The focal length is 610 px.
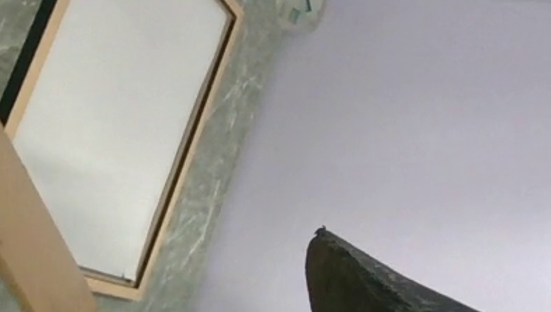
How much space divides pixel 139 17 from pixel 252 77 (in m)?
0.33

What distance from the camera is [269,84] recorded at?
111.1 cm

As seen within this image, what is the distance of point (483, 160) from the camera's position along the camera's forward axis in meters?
0.96

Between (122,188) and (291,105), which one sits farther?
(291,105)

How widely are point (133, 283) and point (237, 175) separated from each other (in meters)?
0.34

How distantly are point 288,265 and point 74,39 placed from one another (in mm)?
546

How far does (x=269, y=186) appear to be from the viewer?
105.7 centimetres

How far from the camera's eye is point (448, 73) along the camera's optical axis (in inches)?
39.87

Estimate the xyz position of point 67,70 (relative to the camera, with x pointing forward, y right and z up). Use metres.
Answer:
(0.613, -0.219, 0.091)

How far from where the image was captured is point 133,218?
781 millimetres

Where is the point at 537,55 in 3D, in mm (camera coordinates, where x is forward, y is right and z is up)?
(977, 379, 148)

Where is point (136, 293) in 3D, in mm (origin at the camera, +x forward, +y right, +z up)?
(793, -187, -185)

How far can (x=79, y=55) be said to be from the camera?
623mm

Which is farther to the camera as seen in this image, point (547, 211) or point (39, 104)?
point (547, 211)

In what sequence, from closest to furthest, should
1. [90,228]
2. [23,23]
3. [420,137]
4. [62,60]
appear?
1. [23,23]
2. [62,60]
3. [90,228]
4. [420,137]

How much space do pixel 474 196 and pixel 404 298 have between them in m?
0.89

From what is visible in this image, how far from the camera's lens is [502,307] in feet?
2.94

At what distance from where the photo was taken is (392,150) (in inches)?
39.60

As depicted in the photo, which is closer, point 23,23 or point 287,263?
point 23,23

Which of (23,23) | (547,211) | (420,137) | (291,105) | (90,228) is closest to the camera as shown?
(23,23)

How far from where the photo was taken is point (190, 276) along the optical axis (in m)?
0.96

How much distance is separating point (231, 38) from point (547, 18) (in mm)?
475

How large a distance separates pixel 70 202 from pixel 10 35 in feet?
0.69
